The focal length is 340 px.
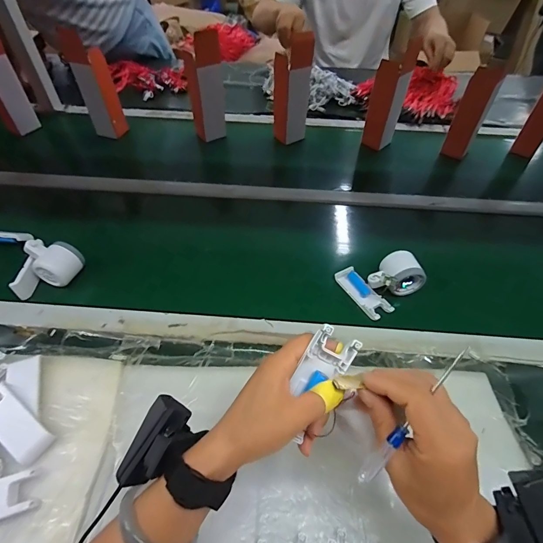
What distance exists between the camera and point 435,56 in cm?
98.1

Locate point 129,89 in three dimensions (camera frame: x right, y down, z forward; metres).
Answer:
(-0.442, -0.564, 1.052)

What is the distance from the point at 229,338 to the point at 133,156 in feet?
2.453

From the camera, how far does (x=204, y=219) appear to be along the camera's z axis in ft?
2.656

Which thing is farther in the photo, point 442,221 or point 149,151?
point 149,151

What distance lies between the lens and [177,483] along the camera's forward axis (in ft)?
0.849

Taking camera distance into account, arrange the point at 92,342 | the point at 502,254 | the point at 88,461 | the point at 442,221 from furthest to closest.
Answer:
the point at 442,221 > the point at 502,254 > the point at 92,342 > the point at 88,461

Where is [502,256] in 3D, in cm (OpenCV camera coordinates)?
(46.4, -2.9, 67.9)

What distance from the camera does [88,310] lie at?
52.5 cm

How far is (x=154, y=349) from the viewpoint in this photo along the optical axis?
489mm

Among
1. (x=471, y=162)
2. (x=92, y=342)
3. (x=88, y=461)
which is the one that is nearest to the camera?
(x=88, y=461)

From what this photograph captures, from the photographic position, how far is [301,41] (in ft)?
2.375

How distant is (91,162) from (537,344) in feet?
3.609

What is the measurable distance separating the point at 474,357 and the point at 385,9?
1329 millimetres

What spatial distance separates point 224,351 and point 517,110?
1.038m

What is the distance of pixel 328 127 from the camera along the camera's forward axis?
2.910 feet

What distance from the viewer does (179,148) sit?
39.60 inches

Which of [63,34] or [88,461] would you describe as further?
[63,34]

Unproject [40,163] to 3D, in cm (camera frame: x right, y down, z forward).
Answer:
(-62.4, -29.2, 91.5)

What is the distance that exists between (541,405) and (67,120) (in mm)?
1195

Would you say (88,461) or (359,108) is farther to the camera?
(359,108)

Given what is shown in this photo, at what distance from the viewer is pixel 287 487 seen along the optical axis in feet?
1.242

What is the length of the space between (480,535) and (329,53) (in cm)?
151.7
